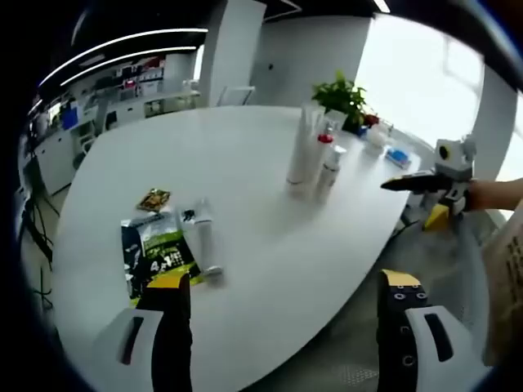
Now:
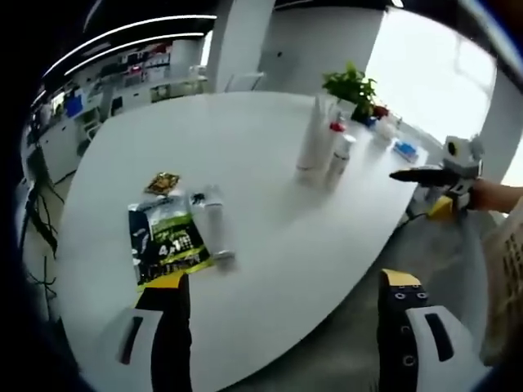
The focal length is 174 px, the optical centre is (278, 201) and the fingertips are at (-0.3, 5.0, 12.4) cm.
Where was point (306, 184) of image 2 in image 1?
[296, 197]
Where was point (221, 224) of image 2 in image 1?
[211, 241]
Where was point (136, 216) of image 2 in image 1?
[128, 231]
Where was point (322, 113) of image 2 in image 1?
[309, 124]
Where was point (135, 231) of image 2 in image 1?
[127, 247]
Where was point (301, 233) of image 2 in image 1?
[292, 247]
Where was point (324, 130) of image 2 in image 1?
[312, 142]
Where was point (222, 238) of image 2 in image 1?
[213, 254]
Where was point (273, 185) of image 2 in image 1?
[263, 200]
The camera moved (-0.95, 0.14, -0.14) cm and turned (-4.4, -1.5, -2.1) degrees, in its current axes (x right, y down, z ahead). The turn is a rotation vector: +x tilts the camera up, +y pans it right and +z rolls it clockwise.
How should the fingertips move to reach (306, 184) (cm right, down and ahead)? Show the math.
In image 1: (296, 197)
Lens distortion: small
With the camera's turn undone = (296, 197) rotated by (4.4, 1.5, 2.1) degrees = (301, 184)
Parallax in x = 301 − 306 = -5 px, too small to triangulate
Estimated depth ≈ 36.8 cm
Right of the camera = (x − centre x) × depth / focal length = (306 − 278) × 36.8 / 174 = 5.9 cm
Down from the camera = (y − centre y) × depth / focal length = (184 − 201) × 36.8 / 174 = -3.6 cm
Offset = (right, down, depth) − fingertips = (5.9, -3.6, 36.8) − (-0.3, 5.0, 12.4) = (6.2, -8.6, 24.4) cm
Would the fingertips close on that exact spot? no
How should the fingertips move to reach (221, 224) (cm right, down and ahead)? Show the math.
In image 1: (211, 241)
Lens distortion: small
With the camera's turn undone = (211, 241) rotated by (4.4, 1.5, 2.1) degrees = (216, 225)
Parallax in x = 216 − 221 = -5 px, too small to triangulate
Estimated depth ≈ 25.4 cm
Right of the camera ≈ -8.7 cm
Down from the camera ≈ 3.7 cm
Offset = (right, down, depth) − fingertips = (-8.7, 3.7, 25.4) − (-0.3, 5.0, 12.4) = (-8.4, -1.3, 13.0) cm
Would the fingertips close on that exact spot? no
